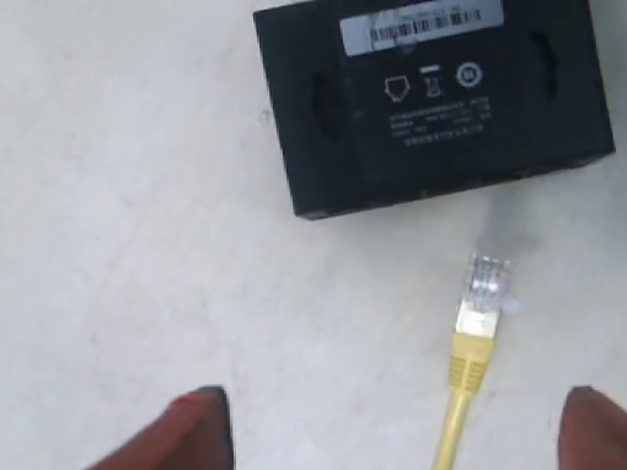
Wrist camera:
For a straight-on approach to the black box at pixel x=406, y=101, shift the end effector 2 millimetres right and 58 millimetres up.
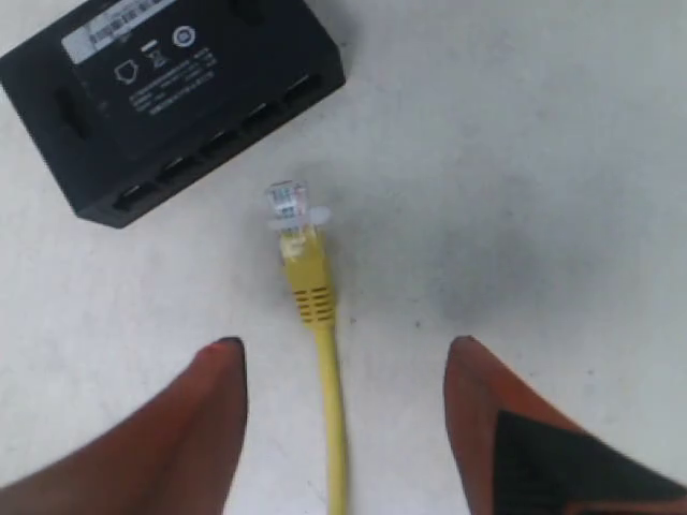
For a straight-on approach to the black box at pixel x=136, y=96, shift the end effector 56 millimetres left and 56 millimetres up.
